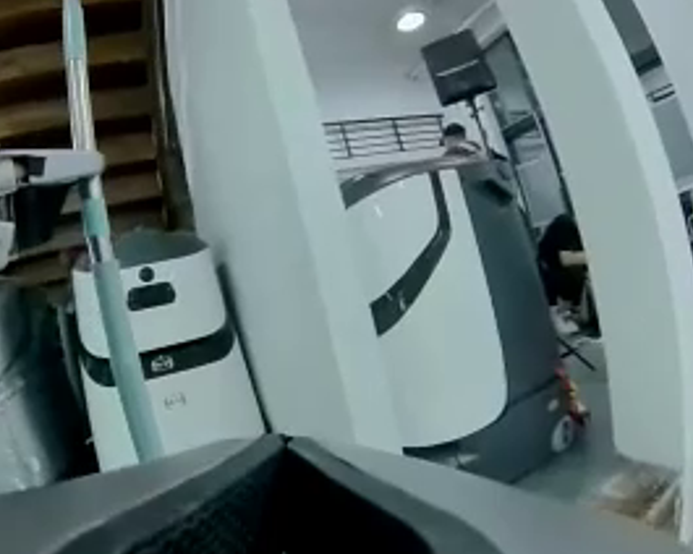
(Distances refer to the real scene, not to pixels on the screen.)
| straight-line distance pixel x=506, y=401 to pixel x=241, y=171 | 40.8 in |
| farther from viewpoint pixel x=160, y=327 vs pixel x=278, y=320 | Pixel x=160, y=327 |
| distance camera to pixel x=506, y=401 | 45.6 in |
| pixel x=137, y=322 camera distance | 46.6 in |
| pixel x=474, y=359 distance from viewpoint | 45.0 in |
